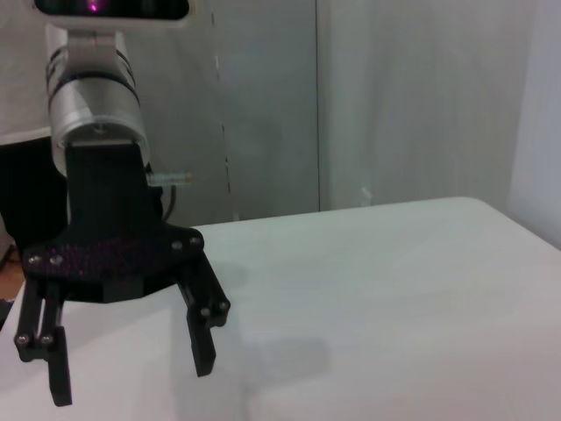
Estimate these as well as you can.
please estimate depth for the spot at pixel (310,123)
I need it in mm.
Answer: 1963 mm
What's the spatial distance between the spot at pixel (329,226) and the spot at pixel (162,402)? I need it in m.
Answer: 0.35 m
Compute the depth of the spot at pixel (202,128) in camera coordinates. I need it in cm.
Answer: 193 cm
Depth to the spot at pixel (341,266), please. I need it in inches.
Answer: 24 in
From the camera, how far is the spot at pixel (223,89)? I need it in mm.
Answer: 1881 mm
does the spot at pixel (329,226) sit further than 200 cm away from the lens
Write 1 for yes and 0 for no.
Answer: 0
